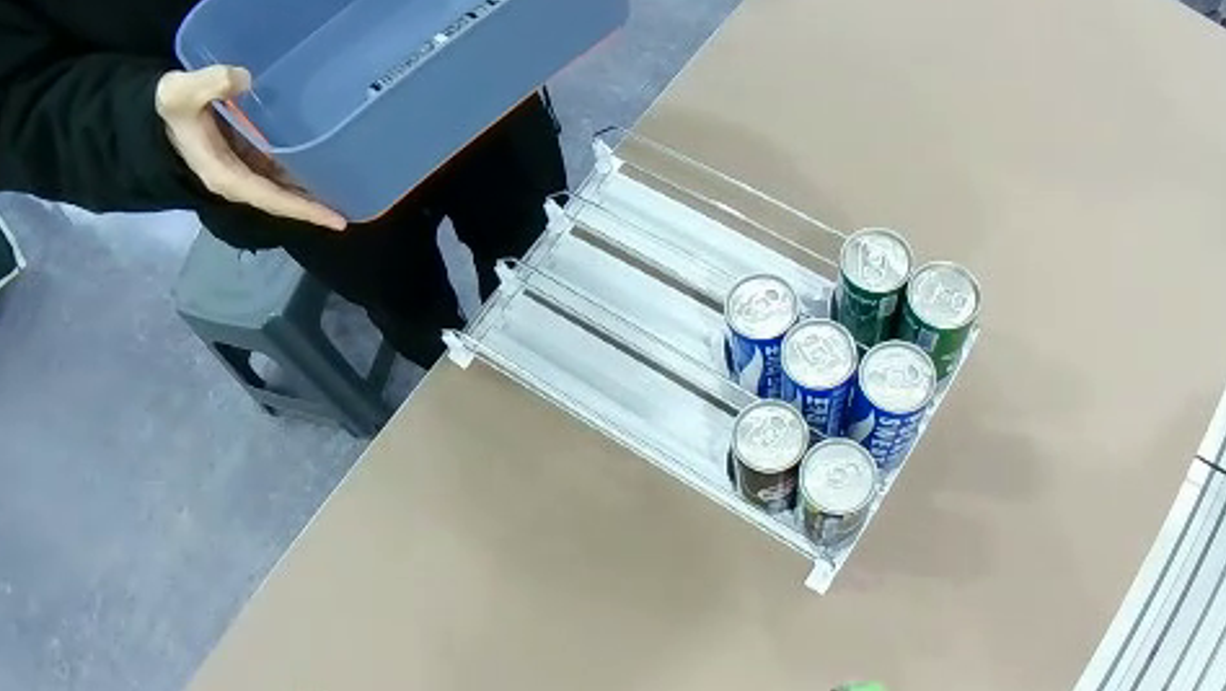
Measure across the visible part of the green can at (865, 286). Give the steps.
Actual size ≈ 4.4 cm
Edge pixels: (841, 284), (903, 290)
Size in pixels = sqrt((903 - 841)^2 + (290 - 284)^2) = 62 px
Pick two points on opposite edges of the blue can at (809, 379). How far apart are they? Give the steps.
Actual size ≈ 4.7 cm
Edge pixels: (782, 379), (852, 379)
Size in pixels = 852 - 782 = 70 px
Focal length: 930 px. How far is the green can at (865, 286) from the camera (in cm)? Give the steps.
Distance from the camera = focal length * actual size / size in pixels = 930 * 4.4 / 62 = 66.0 cm
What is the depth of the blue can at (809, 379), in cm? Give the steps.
Distance from the camera = focal length * actual size / size in pixels = 930 * 4.7 / 70 = 62.4 cm
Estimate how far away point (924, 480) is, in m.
0.703
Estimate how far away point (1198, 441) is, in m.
0.662
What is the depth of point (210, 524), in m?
1.821
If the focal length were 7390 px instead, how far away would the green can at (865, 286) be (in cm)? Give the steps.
Distance from the camera = focal length * actual size / size in pixels = 7390 * 4.4 / 62 = 524.5 cm
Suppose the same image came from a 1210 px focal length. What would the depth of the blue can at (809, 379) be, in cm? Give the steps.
Distance from the camera = focal length * actual size / size in pixels = 1210 * 4.7 / 70 = 81.2 cm
